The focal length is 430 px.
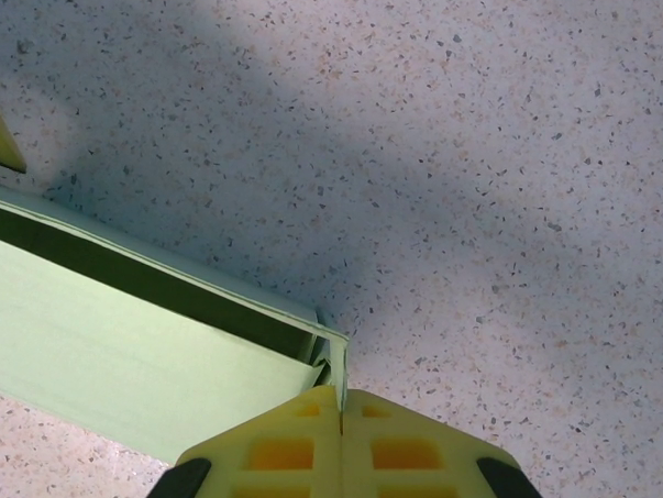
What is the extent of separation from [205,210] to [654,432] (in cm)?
25.3

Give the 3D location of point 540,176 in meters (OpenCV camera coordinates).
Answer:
(0.107, -0.037, 0.218)

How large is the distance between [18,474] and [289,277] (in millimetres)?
164

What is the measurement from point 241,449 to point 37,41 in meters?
0.245

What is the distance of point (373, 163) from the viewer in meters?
0.218

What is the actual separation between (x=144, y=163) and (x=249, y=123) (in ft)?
0.184

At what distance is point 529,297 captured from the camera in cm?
21.6

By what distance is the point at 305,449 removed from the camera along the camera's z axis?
2.83 inches

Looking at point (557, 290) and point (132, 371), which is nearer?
point (132, 371)

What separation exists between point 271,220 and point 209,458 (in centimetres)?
15.9

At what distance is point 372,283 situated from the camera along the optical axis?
0.215 meters

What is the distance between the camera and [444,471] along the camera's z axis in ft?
0.199

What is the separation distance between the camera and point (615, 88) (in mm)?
221

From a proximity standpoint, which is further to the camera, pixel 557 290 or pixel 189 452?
pixel 557 290

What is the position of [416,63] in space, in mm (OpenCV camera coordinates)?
(43, -95, 220)

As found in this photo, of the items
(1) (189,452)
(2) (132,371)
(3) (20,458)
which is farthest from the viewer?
(3) (20,458)

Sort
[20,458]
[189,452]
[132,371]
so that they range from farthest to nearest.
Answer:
[20,458] → [132,371] → [189,452]

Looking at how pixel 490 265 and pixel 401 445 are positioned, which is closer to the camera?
pixel 401 445

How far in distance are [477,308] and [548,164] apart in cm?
8.2

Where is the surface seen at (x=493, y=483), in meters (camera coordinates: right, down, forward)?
(0.022, 0.032, 0.057)

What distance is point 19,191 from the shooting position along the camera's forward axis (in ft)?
0.703

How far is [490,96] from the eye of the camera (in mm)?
220

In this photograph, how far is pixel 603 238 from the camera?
0.217 meters
